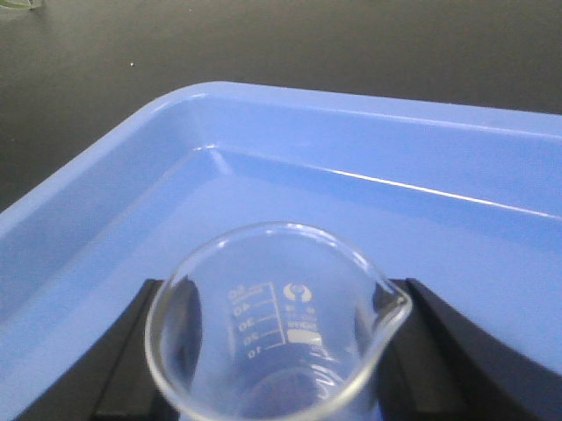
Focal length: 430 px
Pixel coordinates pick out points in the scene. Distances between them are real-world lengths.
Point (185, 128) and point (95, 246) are 0.075 m apart.
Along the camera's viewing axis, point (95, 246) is 0.200 m out.
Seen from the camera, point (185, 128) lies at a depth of 0.230 m.
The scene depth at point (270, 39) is 0.366 m.
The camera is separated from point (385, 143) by 0.183 m.
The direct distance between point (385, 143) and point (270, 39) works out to 0.220 m.
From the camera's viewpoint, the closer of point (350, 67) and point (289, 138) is point (289, 138).
